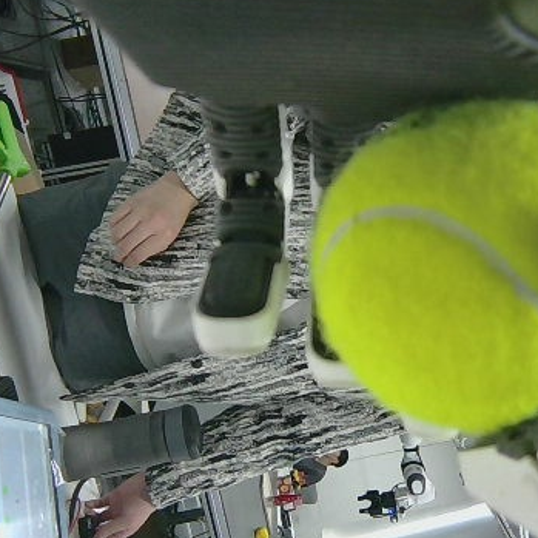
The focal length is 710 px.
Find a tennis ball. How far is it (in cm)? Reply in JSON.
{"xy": [432, 255], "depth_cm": 10.0}
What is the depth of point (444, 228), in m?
0.099
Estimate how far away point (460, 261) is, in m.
0.099
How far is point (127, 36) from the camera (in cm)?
9.3
